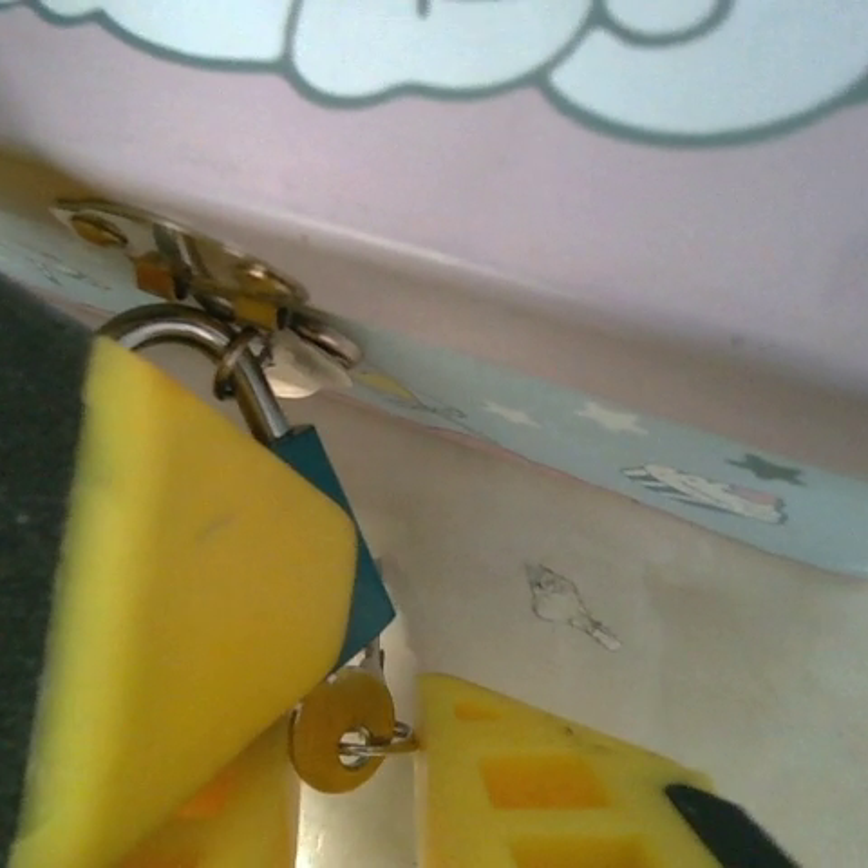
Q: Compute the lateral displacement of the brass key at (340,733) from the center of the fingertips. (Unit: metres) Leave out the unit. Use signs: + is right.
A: -0.002
